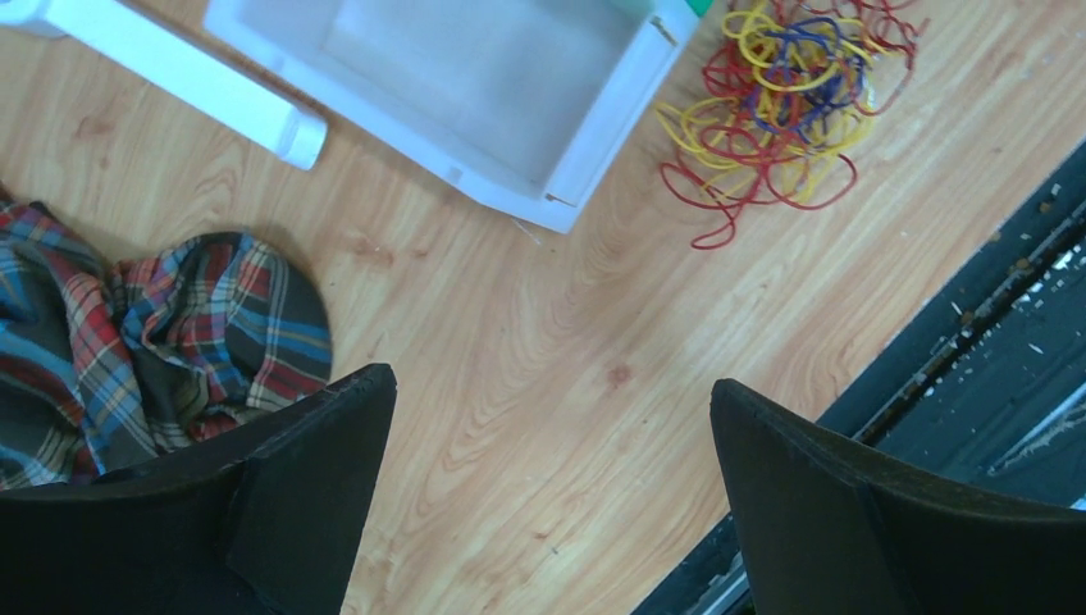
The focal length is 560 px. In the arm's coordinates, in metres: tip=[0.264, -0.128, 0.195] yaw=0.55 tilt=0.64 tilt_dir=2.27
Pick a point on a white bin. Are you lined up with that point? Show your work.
White bin: at (500, 86)
Going straight down, the gripper lands at: (588, 270)
Error right in the image ≈ -0.051 m
Error up in the image ≈ 0.100 m
Image right, in the arm's axes = (cos(yaw), sin(yaw)) = (cos(0.55), sin(0.55)) = (0.853, 0.523)
Image up, in the arm's axes = (-sin(yaw), cos(yaw)) = (-0.523, 0.853)
Move = error right × image right + error up × image up = -0.051 × (0.853, 0.523) + 0.100 × (-0.523, 0.853) = (-0.096, 0.059) m
Target = tip + move = (0.264, -0.128) + (-0.096, 0.059) = (0.168, -0.069) m
Distance to move = √((-0.096)² + 0.059²) = 0.113 m
Lined up (within 0.02 m)? 0.113 ≥ 0.02, so no
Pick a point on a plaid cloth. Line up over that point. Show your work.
Plaid cloth: at (168, 346)
Going straight down, the gripper lands at: (588, 270)
Error right in the image ≈ -0.246 m
Error up in the image ≈ -0.049 m
Image right, in the arm's axes = (cos(yaw), sin(yaw)) = (cos(0.55), sin(0.55)) = (0.853, 0.523)
Image up, in the arm's axes = (-sin(yaw), cos(yaw)) = (-0.523, 0.853)
Move = error right × image right + error up × image up = -0.246 × (0.853, 0.523) + (-0.049) × (-0.523, 0.853) = (-0.184, -0.170) m
Target = tip + move = (0.264, -0.128) + (-0.184, -0.170) = (0.080, -0.298) m
Distance to move = √((-0.184)² + (-0.170)²) = 0.251 m
Lined up already (within 0.02 m)? 0.251 ≥ 0.02, so no
